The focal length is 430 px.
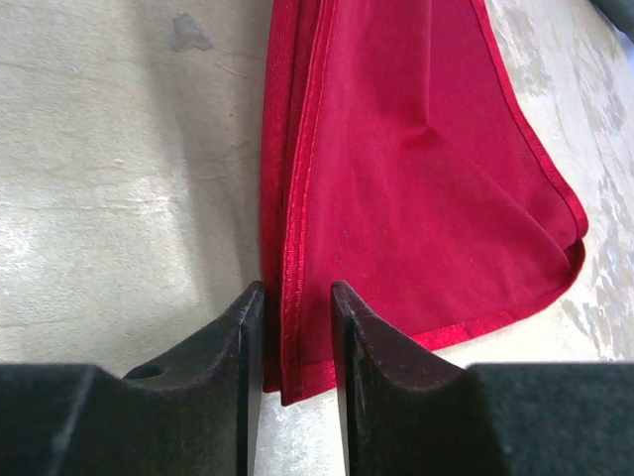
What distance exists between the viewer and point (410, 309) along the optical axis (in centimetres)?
19.6

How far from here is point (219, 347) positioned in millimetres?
86

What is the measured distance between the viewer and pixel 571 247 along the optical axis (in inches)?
11.57

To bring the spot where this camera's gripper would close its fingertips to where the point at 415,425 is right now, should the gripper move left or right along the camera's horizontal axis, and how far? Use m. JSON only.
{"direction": "right", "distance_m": 0.018}

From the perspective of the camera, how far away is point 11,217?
11.5 centimetres

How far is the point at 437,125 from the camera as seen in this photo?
0.239 m

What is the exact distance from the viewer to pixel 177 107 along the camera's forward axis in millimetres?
153

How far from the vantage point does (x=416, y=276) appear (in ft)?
0.662

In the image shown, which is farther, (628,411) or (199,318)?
(199,318)

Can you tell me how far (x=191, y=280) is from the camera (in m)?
0.141

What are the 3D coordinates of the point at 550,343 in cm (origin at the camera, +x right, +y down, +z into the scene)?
(13.9, 6.3, 25.9)

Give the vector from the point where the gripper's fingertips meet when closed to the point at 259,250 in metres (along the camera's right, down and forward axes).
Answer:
(-0.015, -0.013, 0.009)

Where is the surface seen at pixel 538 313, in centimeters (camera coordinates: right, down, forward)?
(13.2, 4.5, 25.9)

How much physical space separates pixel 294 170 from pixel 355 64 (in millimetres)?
83

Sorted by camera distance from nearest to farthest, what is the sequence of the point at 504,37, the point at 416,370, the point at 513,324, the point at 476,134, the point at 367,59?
1. the point at 416,370
2. the point at 367,59
3. the point at 513,324
4. the point at 476,134
5. the point at 504,37

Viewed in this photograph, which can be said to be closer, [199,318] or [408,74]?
[199,318]

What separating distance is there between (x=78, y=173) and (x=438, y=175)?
0.550ft

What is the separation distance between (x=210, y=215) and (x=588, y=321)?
0.271m

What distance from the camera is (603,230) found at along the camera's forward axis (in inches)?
13.48

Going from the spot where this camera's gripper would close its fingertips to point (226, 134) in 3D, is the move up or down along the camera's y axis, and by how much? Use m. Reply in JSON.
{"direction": "up", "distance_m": 0.057}

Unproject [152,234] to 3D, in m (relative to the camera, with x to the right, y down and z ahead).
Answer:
(-0.053, -0.001, 0.137)

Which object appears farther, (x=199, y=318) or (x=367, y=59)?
(x=367, y=59)

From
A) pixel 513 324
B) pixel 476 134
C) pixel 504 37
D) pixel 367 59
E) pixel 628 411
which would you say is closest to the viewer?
pixel 628 411

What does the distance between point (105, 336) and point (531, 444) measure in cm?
12.0

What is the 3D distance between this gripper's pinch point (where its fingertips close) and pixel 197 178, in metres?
0.052

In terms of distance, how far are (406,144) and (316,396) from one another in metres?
0.129
